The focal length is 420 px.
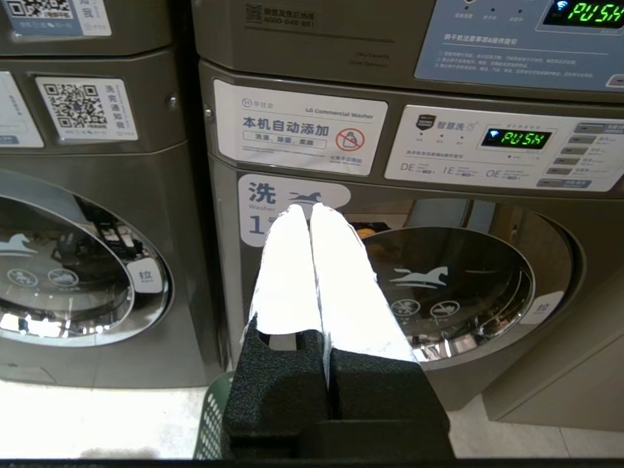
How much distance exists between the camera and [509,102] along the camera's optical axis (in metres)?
0.459

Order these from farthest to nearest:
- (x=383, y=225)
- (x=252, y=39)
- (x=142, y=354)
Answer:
(x=142, y=354) > (x=383, y=225) > (x=252, y=39)

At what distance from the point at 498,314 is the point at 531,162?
1.387 ft

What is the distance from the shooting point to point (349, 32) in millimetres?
402

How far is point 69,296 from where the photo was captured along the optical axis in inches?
31.86

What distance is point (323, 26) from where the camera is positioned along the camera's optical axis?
399 millimetres

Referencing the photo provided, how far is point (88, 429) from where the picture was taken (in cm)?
109.8

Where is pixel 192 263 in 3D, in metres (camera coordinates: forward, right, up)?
(0.764, -0.220, -0.054)

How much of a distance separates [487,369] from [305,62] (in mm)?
853

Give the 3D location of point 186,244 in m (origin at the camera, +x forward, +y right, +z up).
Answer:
(0.720, -0.216, -0.018)

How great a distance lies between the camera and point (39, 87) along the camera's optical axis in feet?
1.503

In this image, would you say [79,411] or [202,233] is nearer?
[202,233]

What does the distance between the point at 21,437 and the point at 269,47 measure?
1.217 meters

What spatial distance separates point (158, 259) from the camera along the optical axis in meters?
0.727

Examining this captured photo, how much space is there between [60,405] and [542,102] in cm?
130.2

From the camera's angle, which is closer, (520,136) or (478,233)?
(520,136)

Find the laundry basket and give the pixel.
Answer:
(212, 416)

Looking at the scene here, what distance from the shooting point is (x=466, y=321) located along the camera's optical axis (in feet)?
2.865
